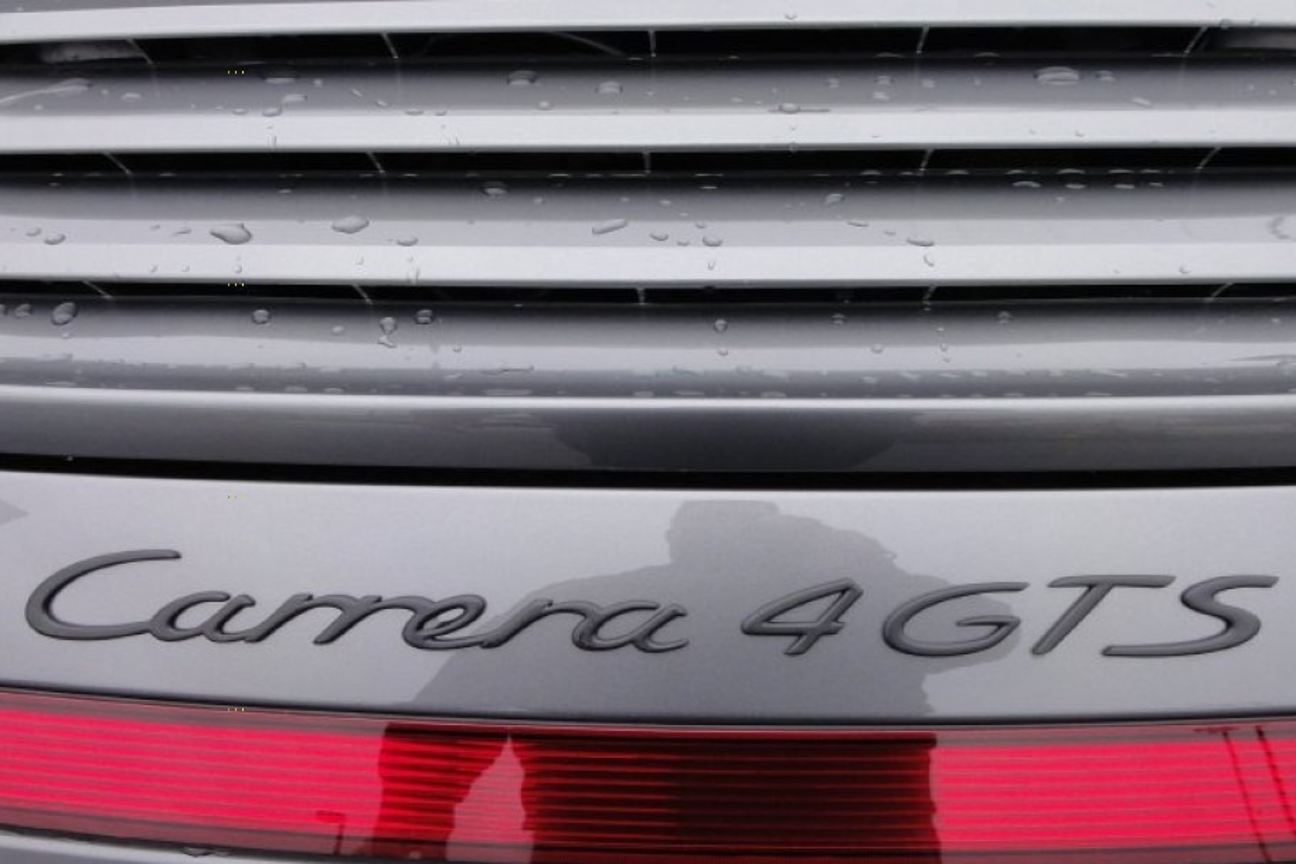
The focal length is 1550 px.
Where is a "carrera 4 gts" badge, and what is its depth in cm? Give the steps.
Position in the image: (653, 619)
Opposite edges: (26, 611), (1254, 619)
Apparent span = sqrt((1254 - 26)^2 + (619 - 611)^2) = 1228 px
Physical span ≈ 38.2 cm
Distance = focal length * physical span / apparent span = 1550 * 38.2 / 1228 = 48.2 cm
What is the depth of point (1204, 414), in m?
0.495
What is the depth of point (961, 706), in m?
0.481
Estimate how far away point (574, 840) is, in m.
0.491
